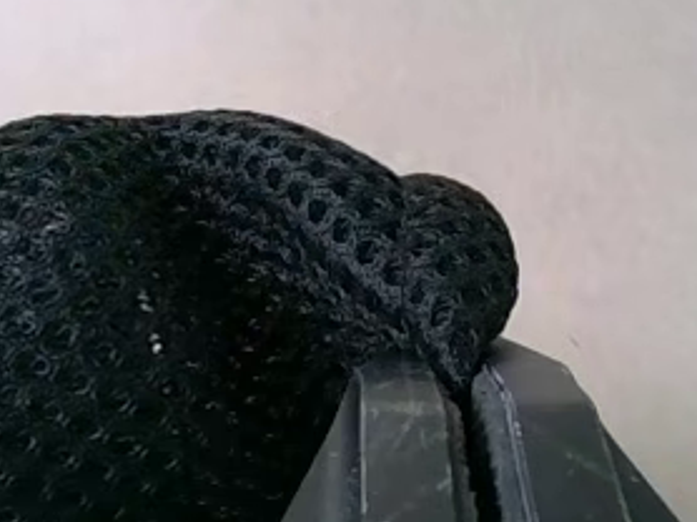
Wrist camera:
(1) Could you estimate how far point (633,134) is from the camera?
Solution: Roughly 29.0 cm.
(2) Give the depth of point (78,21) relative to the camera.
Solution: Roughly 22.2 cm.
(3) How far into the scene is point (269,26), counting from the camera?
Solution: Roughly 24.9 cm.
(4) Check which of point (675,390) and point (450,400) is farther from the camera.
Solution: Point (675,390).
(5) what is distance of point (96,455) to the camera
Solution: Roughly 9.1 cm.
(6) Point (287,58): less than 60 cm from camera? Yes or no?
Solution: Yes.
